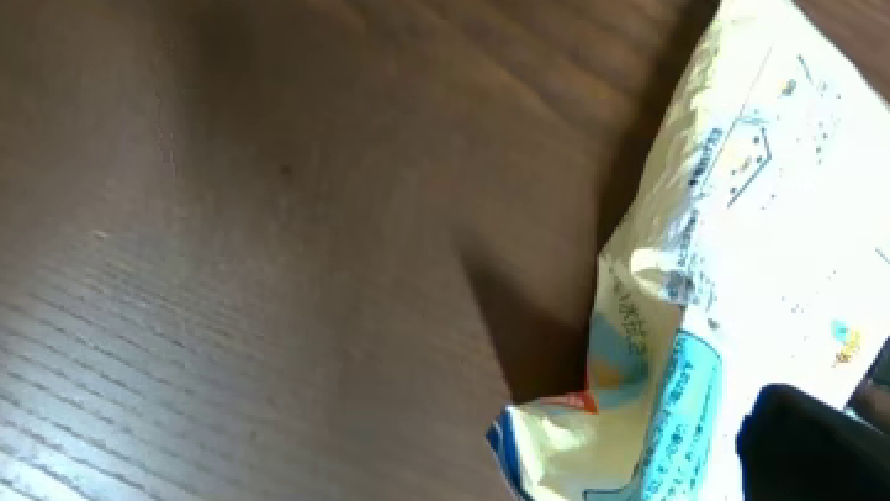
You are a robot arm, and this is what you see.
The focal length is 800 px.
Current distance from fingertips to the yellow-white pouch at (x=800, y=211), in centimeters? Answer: ~21.0cm
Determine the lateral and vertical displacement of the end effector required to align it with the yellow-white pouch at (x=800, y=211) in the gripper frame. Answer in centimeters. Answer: right 14.2cm; down 5.5cm
